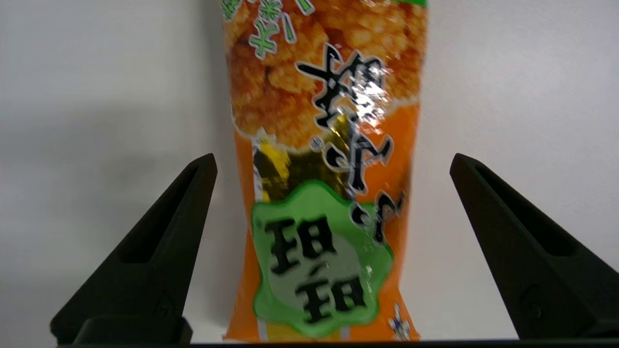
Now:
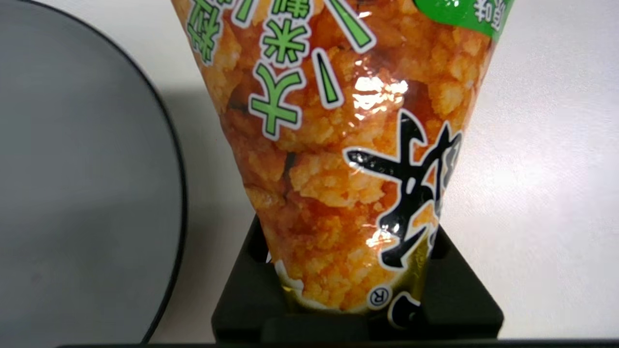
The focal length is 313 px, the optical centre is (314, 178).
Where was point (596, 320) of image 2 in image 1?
out of view
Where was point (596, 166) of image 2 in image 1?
out of view
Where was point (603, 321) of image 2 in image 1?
out of view
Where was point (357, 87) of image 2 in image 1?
moved
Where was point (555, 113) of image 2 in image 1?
out of view
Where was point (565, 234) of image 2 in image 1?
out of view
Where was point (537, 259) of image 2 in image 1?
out of view
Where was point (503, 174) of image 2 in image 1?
out of view
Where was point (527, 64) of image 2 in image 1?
out of view
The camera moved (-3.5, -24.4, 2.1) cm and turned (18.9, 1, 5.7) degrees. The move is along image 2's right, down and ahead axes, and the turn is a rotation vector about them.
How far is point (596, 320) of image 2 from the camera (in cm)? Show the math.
Same point in image 1: out of view, so can't triangulate
Estimated depth ~ 16.4 cm
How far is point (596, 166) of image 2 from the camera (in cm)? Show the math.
Same point in image 1: out of view, so can't triangulate
Estimated depth ~ 17.2 cm
